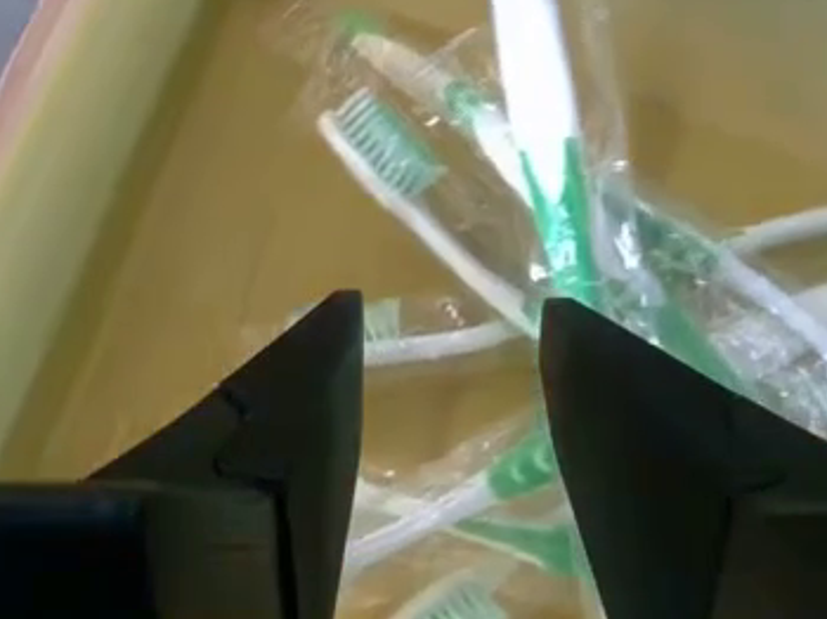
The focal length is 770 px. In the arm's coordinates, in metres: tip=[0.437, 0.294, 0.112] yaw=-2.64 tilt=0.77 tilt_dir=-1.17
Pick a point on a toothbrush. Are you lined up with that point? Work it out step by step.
Toothbrush: pixel (391, 164)
Where the gripper would land if lowered straight down: (401, 419)
Offset right in the image ≈ -0.004 m
Offset up in the image ≈ 0.055 m
Image right, in the arm's axes = (cos(yaw), sin(yaw)) = (cos(-2.64), sin(-2.64)) = (-0.877, -0.481)
Image up, in the arm's axes = (-sin(yaw), cos(yaw)) = (0.481, -0.877)
Move = offset right × image right + offset up × image up = -0.004 × (-0.877, -0.481) + 0.055 × (0.481, -0.877) = (0.030, -0.046) m
New position = tip + move = (0.437, 0.294) + (0.030, -0.046) = (0.467, 0.248) m
Length of the move = √(0.030² + (-0.046)²) = 0.055 m
Lined up (within 0.02 m)? 0.055 ≥ 0.02, so no
